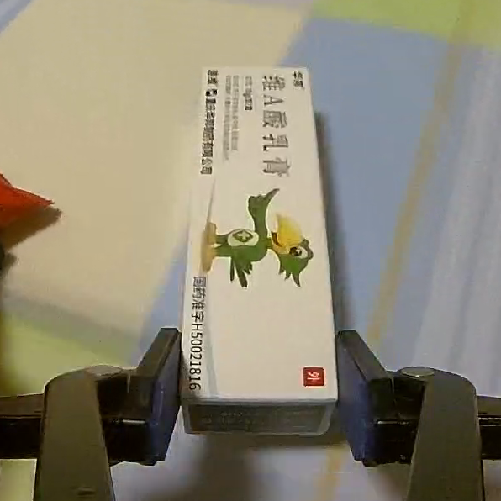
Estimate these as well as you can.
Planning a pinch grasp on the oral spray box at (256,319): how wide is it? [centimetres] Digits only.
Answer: 3.2
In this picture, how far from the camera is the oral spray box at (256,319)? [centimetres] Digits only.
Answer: 13.0
